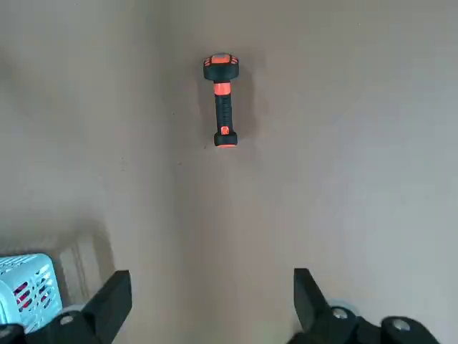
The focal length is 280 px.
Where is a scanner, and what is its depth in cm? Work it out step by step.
Position in the image: (222, 98)
Endpoints: (220, 53), (220, 146)
Span in the image = 146 - 53 = 93 px
Actual span ≈ 18.0 cm
Distance = focal length × actual span / span in the image = 280 × 18.0 / 93 = 54.2 cm
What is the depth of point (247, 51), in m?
0.585
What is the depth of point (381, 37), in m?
0.577
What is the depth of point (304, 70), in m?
0.591
